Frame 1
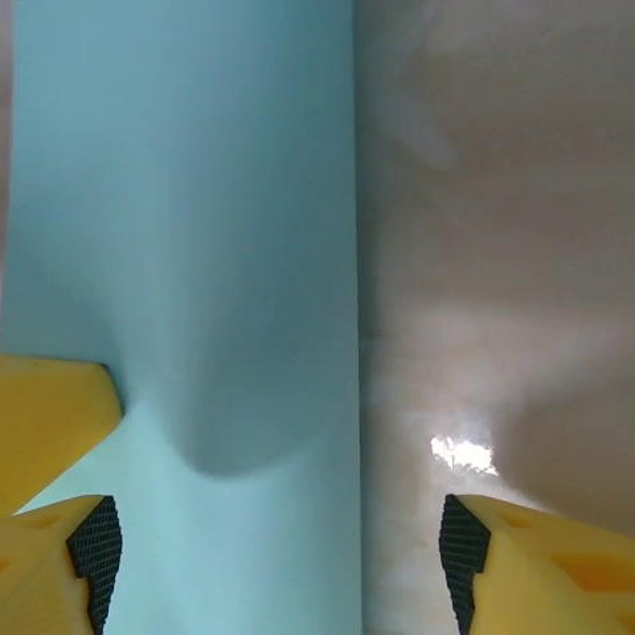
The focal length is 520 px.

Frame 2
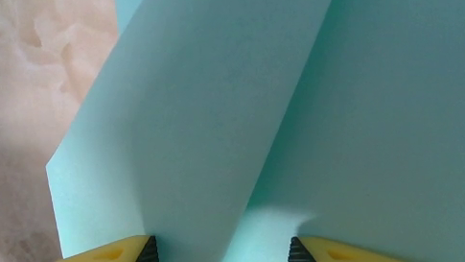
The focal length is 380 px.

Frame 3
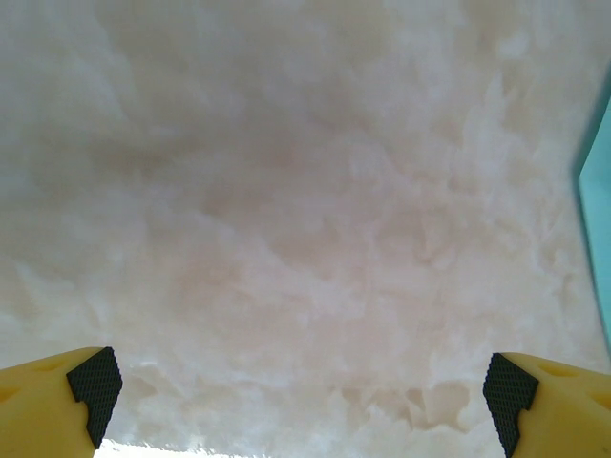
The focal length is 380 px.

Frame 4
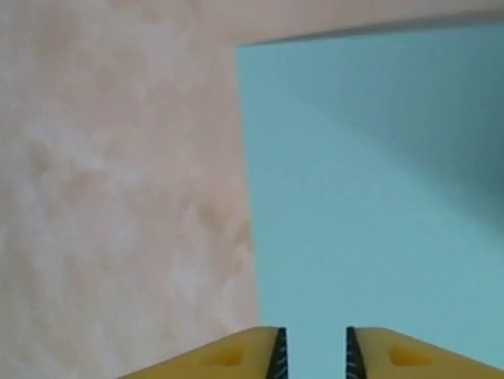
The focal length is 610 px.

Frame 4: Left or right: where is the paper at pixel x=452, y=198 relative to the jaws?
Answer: right
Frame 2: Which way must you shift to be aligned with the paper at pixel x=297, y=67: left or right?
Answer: right
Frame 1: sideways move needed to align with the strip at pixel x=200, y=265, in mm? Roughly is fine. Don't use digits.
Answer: left: sixteen millimetres
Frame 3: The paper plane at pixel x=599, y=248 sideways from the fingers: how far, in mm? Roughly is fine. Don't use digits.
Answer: right: one hundred eighty-five millimetres
